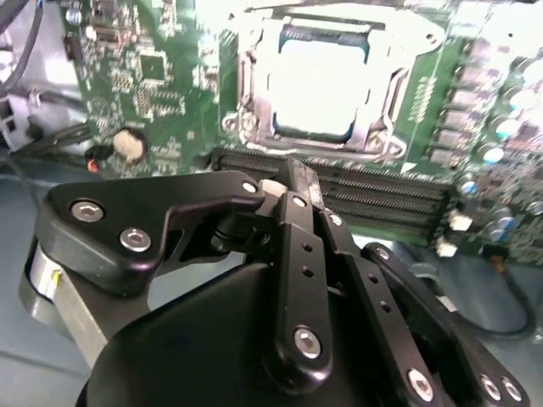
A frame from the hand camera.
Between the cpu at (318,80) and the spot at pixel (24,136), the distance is 8.7 inches.
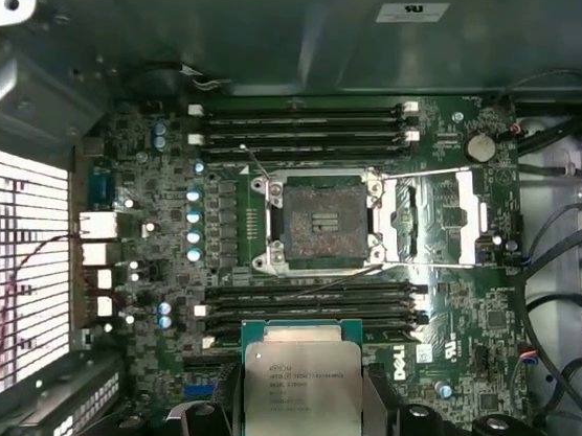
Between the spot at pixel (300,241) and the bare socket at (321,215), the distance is 0.9 inches.
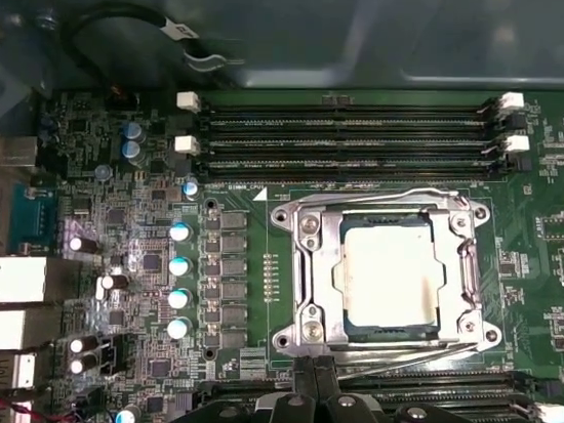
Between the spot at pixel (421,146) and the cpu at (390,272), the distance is 2.5 inches.
